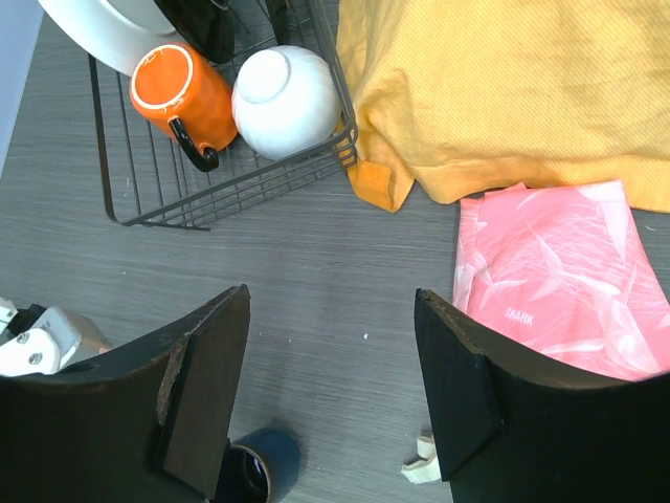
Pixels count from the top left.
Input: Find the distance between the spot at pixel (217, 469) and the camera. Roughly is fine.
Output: Roughly 5 inches.
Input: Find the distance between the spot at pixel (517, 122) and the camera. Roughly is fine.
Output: Roughly 12 inches.
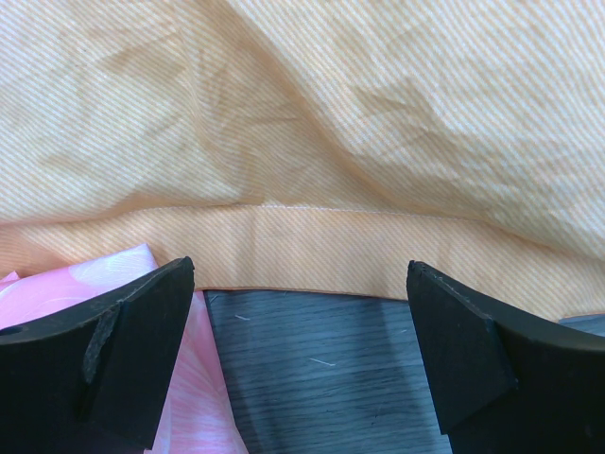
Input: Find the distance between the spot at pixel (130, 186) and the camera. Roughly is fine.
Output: Roughly 6 inches.
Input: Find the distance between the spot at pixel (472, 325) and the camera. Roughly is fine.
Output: Roughly 4 inches.
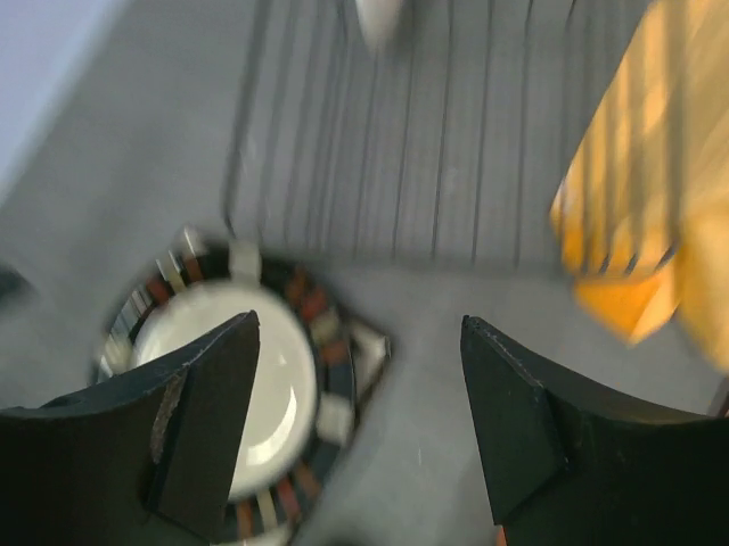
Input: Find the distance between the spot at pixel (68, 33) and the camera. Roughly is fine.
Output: Roughly 18 inches.
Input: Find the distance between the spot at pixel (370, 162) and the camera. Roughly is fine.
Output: Roughly 14 inches.
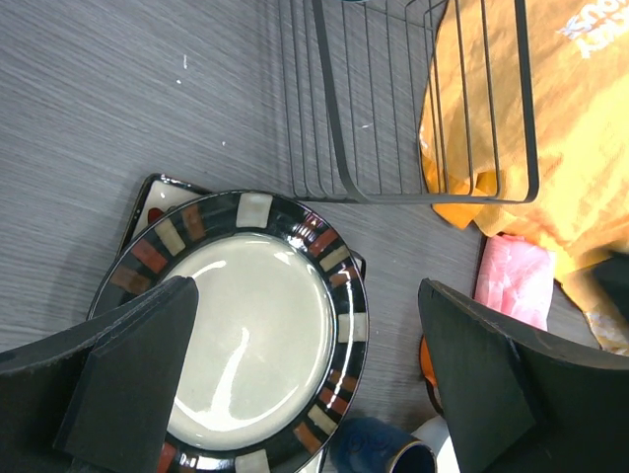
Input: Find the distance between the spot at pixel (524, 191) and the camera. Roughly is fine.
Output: Roughly 17 inches.
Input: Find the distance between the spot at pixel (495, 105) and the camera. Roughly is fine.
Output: Roughly 18 inches.
